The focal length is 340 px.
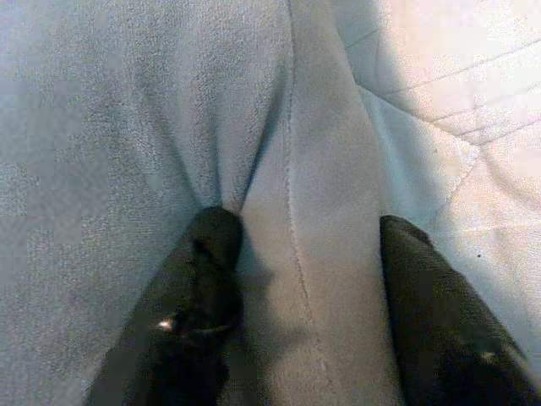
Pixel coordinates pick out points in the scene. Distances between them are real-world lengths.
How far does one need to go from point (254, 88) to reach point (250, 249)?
42 millimetres

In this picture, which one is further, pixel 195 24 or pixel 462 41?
pixel 462 41

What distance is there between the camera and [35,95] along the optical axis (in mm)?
89

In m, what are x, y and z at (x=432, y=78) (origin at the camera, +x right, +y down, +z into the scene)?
(0.073, -0.055, 0.153)

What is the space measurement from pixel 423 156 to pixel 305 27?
0.257 ft

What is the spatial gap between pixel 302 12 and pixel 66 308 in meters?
0.094

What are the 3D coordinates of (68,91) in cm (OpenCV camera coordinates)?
(-5.2, -2.9, 9.0)

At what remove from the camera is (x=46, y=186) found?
8.4 centimetres

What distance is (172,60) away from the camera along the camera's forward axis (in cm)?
9.1

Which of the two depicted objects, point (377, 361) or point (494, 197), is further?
point (494, 197)

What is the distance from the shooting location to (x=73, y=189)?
85mm

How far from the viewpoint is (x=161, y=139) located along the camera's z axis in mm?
94

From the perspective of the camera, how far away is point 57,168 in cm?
8.6

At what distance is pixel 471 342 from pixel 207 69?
84 millimetres

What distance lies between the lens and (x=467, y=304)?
6.4 cm

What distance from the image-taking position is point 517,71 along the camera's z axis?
12.9cm

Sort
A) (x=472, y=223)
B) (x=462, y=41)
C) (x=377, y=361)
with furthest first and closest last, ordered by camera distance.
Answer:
(x=462, y=41) > (x=472, y=223) > (x=377, y=361)

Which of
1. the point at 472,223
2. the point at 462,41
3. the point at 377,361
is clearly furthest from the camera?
the point at 462,41

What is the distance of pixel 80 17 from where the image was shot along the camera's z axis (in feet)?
0.300

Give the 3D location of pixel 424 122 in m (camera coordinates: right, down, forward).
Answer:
(0.068, -0.034, 0.150)

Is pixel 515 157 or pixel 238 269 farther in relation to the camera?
pixel 515 157

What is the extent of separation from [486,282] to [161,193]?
106mm

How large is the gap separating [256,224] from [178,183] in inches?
0.97
